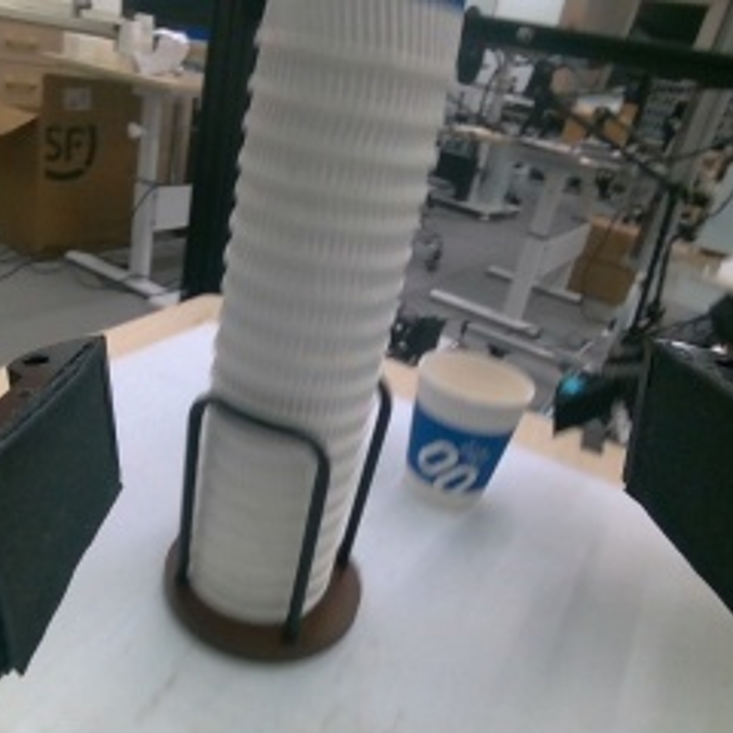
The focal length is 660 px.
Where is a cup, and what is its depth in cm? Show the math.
Location: (474, 392)
Opposite edges: (422, 488), (486, 359)
Size in the image = sqrt((486 - 422)^2 + (488 - 359)^2) = 144 px
Actual size: about 10.2 cm
Depth = focal length * actual size / size in the image = 660 * 10.2 / 144 = 46.7 cm
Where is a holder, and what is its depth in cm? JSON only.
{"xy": [273, 642], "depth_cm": 32.0}
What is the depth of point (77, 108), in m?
2.289
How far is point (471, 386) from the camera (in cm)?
44.0
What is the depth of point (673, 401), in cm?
9.3
